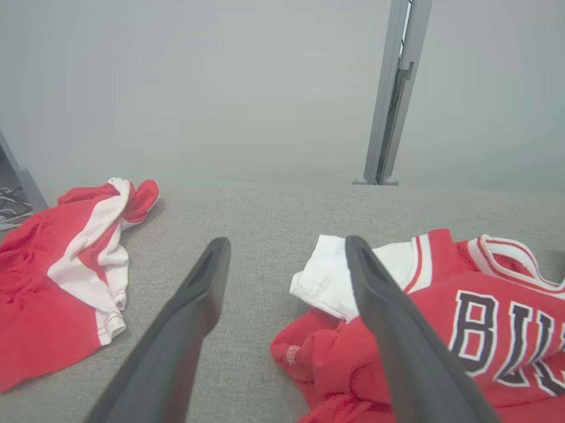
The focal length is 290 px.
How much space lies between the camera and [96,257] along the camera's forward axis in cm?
27.6

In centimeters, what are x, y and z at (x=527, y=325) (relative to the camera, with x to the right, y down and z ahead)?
(14.7, 6.8, 15.9)

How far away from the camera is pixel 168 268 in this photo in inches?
11.23

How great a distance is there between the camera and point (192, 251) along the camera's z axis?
0.305 m

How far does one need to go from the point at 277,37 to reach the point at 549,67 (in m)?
0.554

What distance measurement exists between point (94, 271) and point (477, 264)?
13.94 inches

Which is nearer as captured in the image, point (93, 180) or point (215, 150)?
point (215, 150)

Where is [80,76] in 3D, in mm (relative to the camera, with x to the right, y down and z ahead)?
(-463, -311, 678)

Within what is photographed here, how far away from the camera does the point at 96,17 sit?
60.6cm

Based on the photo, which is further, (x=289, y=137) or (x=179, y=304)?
(x=289, y=137)

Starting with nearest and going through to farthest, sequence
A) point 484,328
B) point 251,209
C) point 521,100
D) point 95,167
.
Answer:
point 484,328, point 251,209, point 521,100, point 95,167

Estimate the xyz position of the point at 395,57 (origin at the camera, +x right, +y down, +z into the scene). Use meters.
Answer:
(0.230, -0.313, 0.584)

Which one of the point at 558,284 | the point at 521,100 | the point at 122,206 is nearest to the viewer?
the point at 558,284

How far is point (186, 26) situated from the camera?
0.596 m

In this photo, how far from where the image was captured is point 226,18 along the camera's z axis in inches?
22.82

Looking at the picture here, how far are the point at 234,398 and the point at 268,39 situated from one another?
62.1 cm

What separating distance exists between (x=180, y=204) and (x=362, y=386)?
1.081 feet

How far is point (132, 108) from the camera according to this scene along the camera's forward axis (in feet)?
2.317

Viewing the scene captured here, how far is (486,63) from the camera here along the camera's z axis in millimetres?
567

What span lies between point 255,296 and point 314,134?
1.692 feet

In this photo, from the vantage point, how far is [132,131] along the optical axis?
0.739m

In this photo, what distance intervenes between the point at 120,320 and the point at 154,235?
0.422 ft

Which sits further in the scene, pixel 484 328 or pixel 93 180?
pixel 93 180
